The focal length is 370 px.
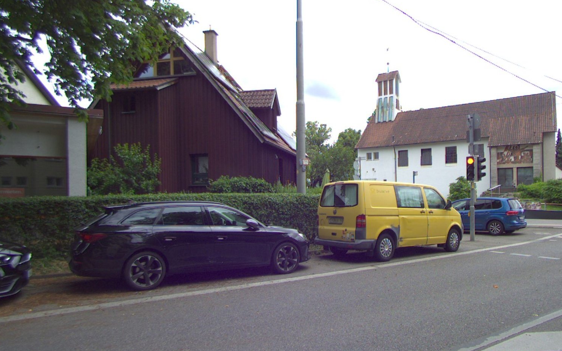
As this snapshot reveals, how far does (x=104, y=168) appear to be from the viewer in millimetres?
14991

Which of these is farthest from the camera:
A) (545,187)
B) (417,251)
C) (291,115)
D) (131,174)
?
(545,187)

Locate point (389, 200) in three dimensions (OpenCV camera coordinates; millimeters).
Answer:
(2754, 602, 9217)

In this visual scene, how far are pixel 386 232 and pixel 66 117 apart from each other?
34.8ft

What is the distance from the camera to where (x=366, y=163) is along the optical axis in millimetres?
55302

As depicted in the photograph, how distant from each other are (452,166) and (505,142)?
701cm

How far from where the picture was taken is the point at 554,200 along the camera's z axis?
29258mm

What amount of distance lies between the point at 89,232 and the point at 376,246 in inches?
240

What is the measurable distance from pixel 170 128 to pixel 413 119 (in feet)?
149

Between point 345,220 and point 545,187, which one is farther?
point 545,187

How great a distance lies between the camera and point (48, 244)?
8125mm

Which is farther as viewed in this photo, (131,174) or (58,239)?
(131,174)

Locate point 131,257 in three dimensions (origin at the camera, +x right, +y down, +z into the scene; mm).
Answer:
(-2349, 1244, 6028)

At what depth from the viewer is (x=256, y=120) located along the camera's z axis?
55.5ft

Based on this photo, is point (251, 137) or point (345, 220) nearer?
point (345, 220)

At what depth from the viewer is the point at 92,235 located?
5.99m

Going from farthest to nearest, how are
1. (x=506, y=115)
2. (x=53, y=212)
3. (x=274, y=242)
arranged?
(x=506, y=115) → (x=53, y=212) → (x=274, y=242)

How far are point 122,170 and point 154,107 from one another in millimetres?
2944

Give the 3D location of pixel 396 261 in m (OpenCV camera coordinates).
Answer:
(2.65, 1.90, 8.30)

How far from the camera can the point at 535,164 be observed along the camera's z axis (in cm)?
4041

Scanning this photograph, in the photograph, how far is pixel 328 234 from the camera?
935 centimetres

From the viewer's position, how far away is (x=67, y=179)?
12645mm

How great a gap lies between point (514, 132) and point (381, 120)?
1973cm
